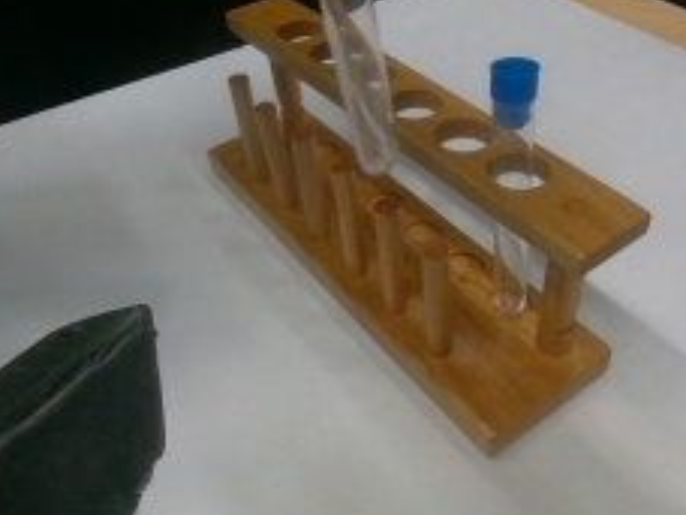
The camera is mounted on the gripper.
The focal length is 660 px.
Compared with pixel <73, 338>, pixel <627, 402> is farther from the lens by 0.171 m.
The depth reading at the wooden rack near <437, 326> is 0.250 m.
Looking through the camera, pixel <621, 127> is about 0.391 m away.
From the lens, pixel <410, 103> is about 0.281 m away.
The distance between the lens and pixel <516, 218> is 0.215 m.
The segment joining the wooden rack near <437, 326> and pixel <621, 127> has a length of 0.222 m.
